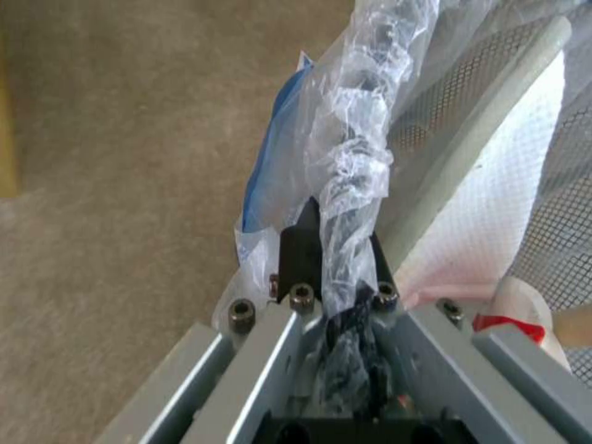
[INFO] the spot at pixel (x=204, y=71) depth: 19.3 in
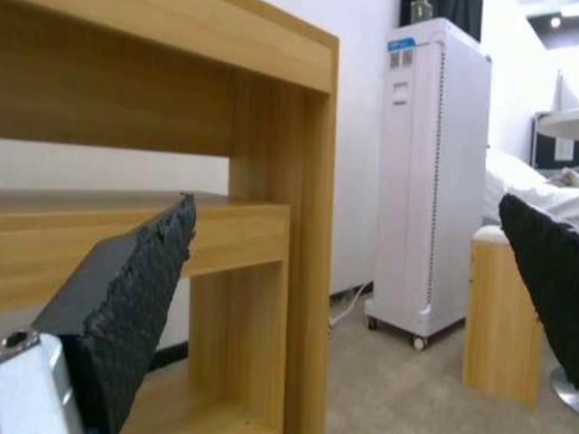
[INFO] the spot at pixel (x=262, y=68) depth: 29.5 in
